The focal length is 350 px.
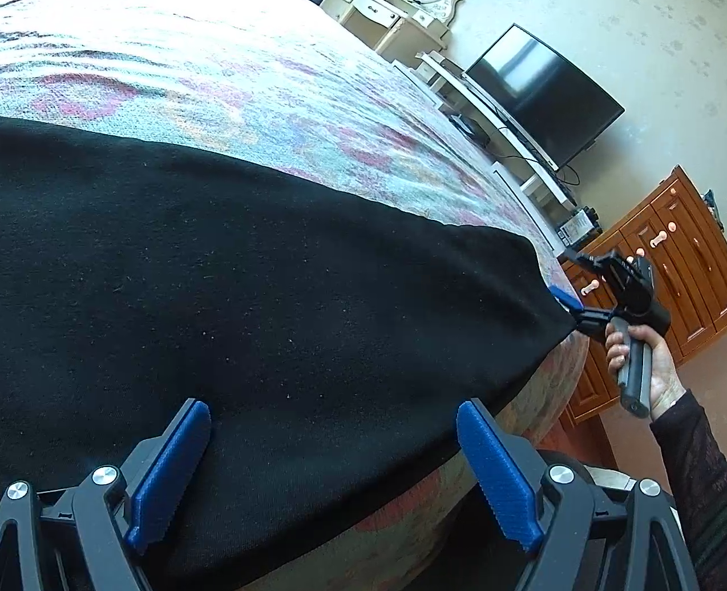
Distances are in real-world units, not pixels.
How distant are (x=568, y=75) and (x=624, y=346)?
1.64 meters

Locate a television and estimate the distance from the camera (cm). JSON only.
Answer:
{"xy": [543, 93], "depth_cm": 136.3}

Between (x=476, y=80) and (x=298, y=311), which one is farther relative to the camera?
(x=476, y=80)

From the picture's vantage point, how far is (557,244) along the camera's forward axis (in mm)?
1283

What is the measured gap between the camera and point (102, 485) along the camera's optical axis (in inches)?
2.11

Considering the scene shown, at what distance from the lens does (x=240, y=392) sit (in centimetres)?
11.6

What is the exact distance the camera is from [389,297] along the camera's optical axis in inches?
7.52

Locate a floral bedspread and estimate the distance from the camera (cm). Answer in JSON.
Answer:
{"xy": [161, 59], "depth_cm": 21.4}

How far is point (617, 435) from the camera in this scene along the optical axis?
139.5cm

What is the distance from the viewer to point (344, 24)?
6.675ft

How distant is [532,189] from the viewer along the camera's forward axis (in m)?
1.38

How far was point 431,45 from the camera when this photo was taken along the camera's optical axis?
1.88 meters

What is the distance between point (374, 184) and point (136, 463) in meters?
0.27

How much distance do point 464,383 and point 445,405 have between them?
0.083 feet

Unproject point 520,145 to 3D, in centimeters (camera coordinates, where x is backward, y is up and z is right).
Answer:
(-138.5, 68.6, 73.4)

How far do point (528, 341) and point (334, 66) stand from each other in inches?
19.38

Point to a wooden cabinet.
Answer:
(674,270)

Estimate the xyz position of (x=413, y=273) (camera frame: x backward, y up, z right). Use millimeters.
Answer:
(-214, 14, 31)

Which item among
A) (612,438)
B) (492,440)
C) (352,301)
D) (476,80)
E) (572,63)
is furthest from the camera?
(476,80)

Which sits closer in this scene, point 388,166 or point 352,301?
point 352,301
